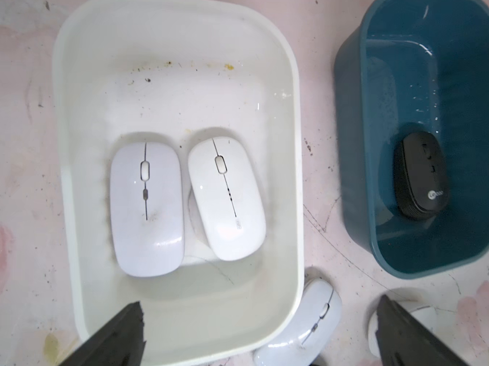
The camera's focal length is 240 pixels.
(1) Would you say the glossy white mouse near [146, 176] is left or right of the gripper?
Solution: Easy: left.
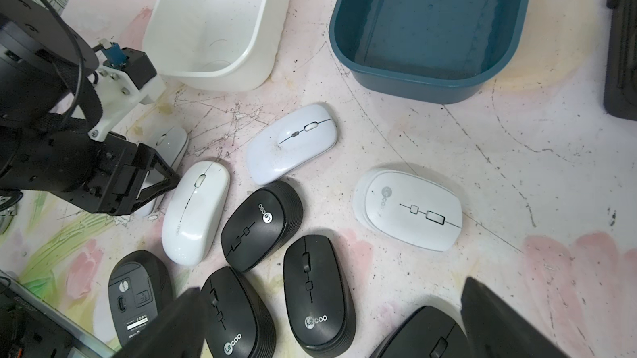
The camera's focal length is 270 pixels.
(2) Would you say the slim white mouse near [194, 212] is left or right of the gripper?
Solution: Easy: left.
